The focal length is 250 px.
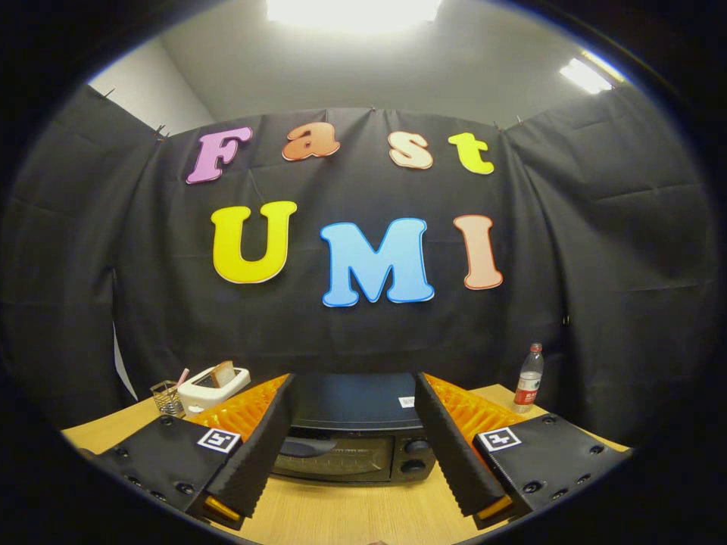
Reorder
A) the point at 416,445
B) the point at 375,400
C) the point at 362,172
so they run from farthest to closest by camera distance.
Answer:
the point at 362,172
the point at 375,400
the point at 416,445

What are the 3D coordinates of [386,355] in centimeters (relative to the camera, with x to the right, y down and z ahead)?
(7.2, 29.4, 72.8)

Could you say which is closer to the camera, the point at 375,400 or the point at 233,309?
the point at 375,400

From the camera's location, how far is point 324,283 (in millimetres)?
764

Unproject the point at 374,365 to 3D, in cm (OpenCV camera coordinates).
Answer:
(3.5, 32.9, 72.0)

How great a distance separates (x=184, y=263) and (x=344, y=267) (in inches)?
23.34

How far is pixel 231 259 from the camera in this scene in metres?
0.756

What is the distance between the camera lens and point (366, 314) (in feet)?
2.462

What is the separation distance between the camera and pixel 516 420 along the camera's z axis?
0.071m

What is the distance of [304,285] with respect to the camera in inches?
29.90

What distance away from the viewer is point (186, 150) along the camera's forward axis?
840mm

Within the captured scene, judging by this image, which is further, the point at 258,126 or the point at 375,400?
the point at 258,126

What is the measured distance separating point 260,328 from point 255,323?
0.026 metres

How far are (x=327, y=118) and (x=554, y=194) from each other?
103.9cm

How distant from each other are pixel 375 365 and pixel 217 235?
0.741m

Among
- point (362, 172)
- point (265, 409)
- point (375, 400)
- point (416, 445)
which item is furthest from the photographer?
point (362, 172)

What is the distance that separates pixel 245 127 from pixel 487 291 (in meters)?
1.335

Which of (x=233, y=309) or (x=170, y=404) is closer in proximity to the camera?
(x=170, y=404)

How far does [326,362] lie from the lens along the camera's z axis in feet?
2.341

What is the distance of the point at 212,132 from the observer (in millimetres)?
884

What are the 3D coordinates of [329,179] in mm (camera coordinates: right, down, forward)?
(-122, -390, 845)

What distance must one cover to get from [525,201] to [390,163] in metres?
0.587

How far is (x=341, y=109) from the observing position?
951 millimetres
